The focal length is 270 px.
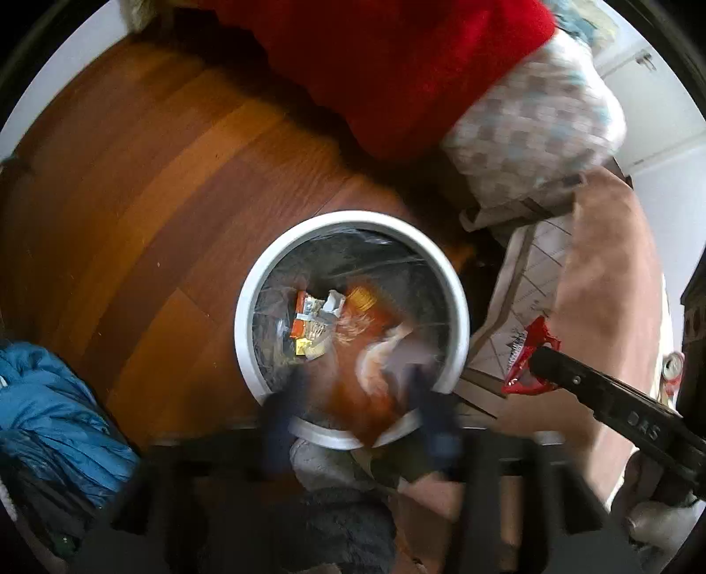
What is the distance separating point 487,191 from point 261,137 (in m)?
0.50

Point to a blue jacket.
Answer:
(53,411)

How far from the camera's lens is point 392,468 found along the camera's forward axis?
30.6 centimetres

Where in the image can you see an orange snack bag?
(366, 349)

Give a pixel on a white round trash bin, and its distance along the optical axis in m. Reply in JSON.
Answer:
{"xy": [247, 309], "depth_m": 0.237}

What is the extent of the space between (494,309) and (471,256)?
241mm

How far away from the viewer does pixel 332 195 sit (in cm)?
55.1

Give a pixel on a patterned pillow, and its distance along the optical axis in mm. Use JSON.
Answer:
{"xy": [530, 133], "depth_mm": 287}

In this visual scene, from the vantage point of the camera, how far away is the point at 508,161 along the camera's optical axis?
1.128 ft

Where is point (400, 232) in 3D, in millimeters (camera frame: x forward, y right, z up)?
(281, 48, 70)

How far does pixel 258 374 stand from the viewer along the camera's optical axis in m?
0.24

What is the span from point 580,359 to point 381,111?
48.8 cm

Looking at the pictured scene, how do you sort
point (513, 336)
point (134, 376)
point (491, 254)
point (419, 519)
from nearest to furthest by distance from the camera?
point (419, 519) < point (513, 336) < point (134, 376) < point (491, 254)

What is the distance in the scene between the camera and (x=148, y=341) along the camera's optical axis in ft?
1.39

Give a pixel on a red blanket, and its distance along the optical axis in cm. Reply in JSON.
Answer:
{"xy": [388, 66], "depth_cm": 31.8}

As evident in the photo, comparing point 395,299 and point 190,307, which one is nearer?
point 395,299

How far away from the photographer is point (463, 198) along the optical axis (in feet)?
1.89

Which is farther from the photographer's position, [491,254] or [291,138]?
[491,254]

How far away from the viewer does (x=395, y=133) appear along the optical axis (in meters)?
0.43

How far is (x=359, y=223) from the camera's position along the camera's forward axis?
0.27 m

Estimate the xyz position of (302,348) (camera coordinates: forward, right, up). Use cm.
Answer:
(46.7, -9.3, -8.8)

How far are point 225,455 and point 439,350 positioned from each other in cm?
27.8
